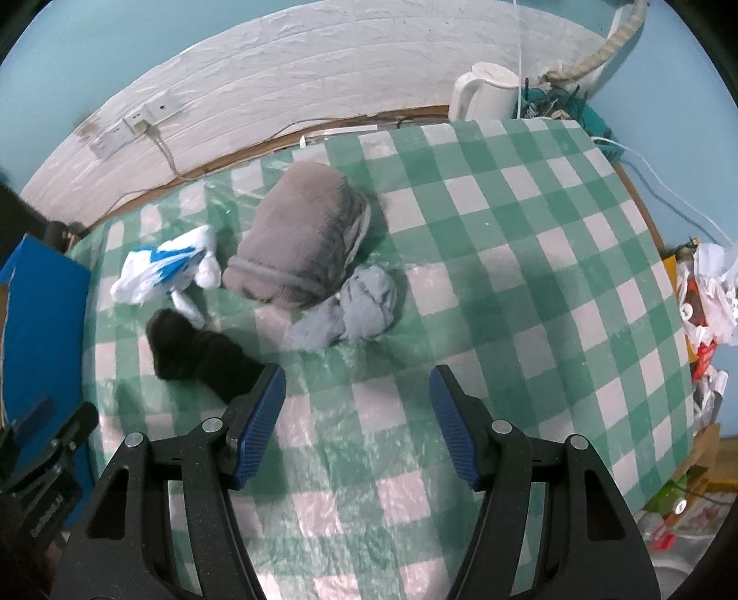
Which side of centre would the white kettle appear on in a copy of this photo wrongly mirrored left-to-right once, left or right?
left
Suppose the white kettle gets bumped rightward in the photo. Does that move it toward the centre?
no
